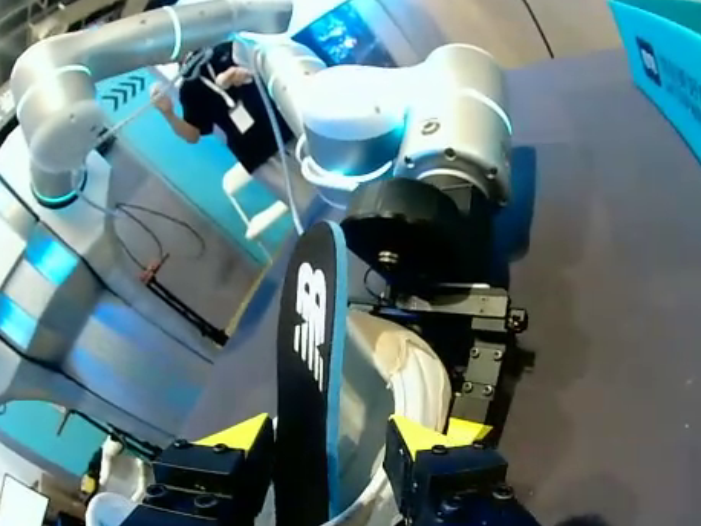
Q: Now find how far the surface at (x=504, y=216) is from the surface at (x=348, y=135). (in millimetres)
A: Straight line: 171 millimetres.
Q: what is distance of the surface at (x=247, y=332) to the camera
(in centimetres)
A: About 44.5 centimetres from the camera.
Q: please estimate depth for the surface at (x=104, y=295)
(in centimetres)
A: I'd estimate 56.1 centimetres.
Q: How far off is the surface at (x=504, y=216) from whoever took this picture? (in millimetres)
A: The depth is 298 millimetres.
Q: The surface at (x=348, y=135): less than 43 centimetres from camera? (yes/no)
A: yes
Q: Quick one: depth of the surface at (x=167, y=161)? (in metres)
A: 2.054 metres, roughly.
